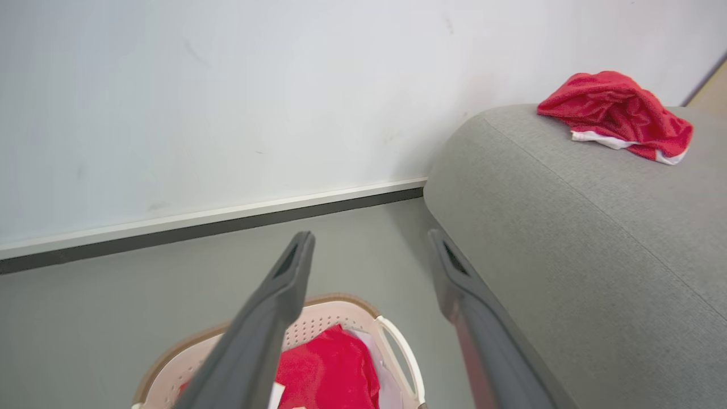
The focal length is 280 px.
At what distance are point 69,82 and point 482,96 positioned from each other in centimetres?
75.8

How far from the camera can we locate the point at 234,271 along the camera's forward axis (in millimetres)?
567

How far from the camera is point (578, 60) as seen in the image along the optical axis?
69.8cm

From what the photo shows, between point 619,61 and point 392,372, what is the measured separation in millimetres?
1041

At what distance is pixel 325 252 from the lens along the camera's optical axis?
2.102 feet

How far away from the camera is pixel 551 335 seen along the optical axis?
40.9 cm

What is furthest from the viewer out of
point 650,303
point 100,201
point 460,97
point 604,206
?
point 460,97

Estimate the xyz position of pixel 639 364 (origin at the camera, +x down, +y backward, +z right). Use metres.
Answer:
(0.177, -0.313, 0.330)

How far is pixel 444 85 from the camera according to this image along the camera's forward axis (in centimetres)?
59.7

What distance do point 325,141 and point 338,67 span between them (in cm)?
14.5

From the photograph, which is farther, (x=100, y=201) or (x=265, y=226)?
(x=265, y=226)

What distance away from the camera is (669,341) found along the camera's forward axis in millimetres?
291

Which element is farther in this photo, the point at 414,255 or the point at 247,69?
the point at 414,255

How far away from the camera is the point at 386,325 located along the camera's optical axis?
1.215 ft

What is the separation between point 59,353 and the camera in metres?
0.409

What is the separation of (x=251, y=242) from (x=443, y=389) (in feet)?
1.587

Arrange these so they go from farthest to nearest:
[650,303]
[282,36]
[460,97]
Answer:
[460,97] > [282,36] > [650,303]

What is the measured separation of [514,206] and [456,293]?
1.372 feet

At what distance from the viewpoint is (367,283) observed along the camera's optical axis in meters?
0.600

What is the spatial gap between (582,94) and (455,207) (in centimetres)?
27.1

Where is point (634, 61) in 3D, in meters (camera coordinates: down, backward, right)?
(-0.473, -0.788, 0.816)

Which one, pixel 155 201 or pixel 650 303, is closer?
pixel 650 303

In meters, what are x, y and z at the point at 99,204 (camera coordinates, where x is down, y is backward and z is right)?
(-0.023, -0.475, -0.470)
